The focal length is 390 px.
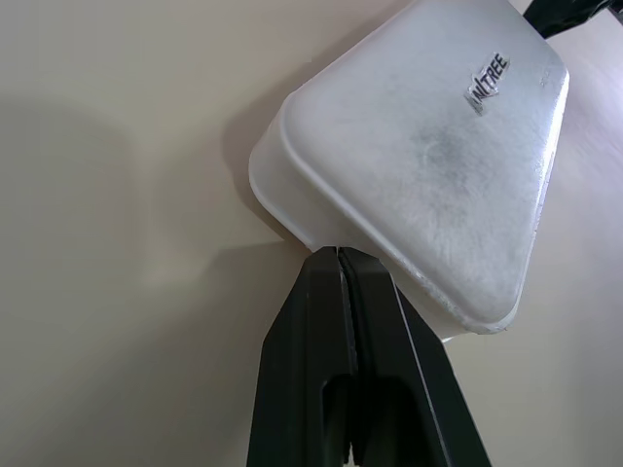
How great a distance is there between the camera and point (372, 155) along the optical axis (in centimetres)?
9.6

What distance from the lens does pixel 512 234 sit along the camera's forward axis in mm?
109

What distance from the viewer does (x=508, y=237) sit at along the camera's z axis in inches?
4.22

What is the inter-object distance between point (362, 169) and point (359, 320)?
1.61 inches

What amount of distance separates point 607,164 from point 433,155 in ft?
0.840

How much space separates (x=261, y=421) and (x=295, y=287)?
25 millimetres

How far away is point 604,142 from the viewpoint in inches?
11.71

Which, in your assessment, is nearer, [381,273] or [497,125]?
[381,273]

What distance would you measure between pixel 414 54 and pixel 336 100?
0.045m

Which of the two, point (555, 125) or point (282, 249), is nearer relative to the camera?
point (282, 249)

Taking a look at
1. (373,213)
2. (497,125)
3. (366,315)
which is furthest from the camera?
(497,125)

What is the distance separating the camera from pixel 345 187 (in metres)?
0.090

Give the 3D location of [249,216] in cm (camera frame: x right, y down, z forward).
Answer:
(-1.8, -0.5, 11.0)

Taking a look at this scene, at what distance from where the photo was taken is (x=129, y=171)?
3.84 inches

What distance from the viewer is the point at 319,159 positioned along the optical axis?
0.090m

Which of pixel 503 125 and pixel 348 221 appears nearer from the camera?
pixel 348 221

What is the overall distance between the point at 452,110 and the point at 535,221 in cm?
4.3

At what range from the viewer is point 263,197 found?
10.4cm

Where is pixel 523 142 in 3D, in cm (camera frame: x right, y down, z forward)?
(7.4, -3.3, 13.4)

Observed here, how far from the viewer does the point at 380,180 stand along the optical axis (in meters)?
0.094

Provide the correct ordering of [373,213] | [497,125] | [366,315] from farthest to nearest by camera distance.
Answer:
[497,125]
[373,213]
[366,315]

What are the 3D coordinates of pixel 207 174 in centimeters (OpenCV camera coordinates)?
(-2.9, -1.7, 10.9)
